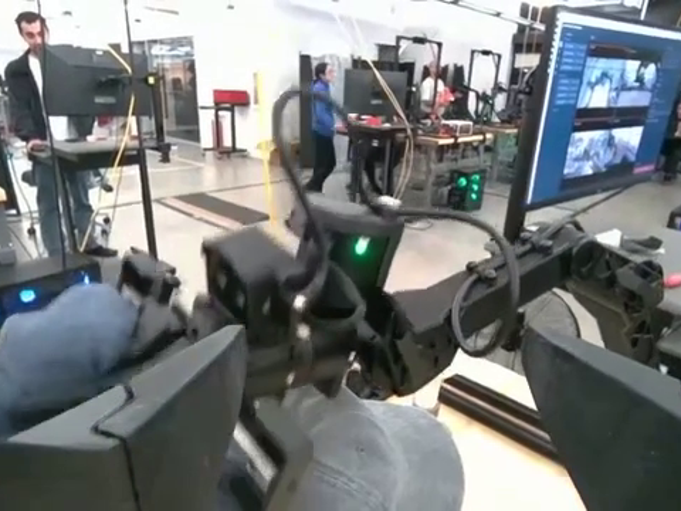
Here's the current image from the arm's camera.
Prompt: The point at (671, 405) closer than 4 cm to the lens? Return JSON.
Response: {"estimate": false}

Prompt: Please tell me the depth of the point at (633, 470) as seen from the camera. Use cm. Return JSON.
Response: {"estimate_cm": 7.2}

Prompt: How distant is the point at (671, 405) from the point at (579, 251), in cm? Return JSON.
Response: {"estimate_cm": 36.6}

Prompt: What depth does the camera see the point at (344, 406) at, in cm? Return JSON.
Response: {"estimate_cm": 36.2}

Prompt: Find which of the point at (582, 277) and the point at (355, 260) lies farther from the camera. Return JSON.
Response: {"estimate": "point at (582, 277)"}

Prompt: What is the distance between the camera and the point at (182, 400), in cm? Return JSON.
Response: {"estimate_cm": 7.4}

